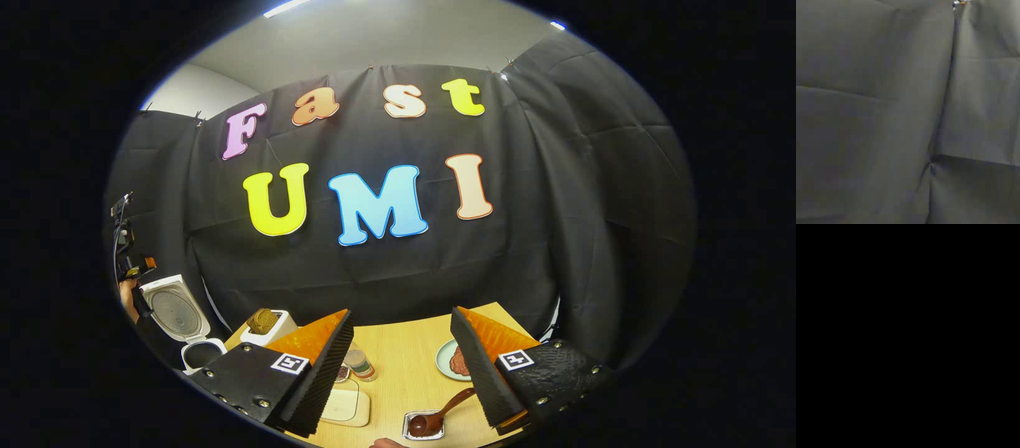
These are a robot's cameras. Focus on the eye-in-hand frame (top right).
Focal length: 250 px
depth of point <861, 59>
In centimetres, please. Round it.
72 cm
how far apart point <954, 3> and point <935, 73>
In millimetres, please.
487 mm
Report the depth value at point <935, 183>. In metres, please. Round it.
0.81 m
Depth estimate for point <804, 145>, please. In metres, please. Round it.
0.59 m
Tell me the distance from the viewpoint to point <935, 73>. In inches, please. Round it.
34 in
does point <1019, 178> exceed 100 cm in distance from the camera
No
